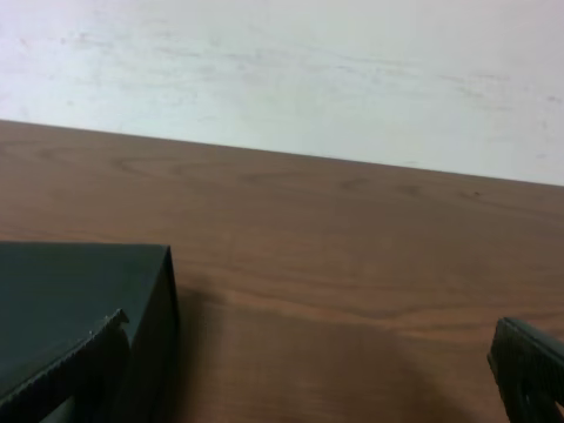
[INFO] the container at (40, 293) depth value: 0.227 m
[INFO] camera-to-point (525, 86) distance: 0.507 m
[INFO] camera depth of point (34, 367): 0.071 m
[INFO] distance from camera to point (62, 29): 0.590 m
[INFO] point (173, 20) range from camera: 0.552 m
[INFO] depth reading for point (268, 369): 0.281 m
[INFO] depth to point (563, 75): 0.491 m
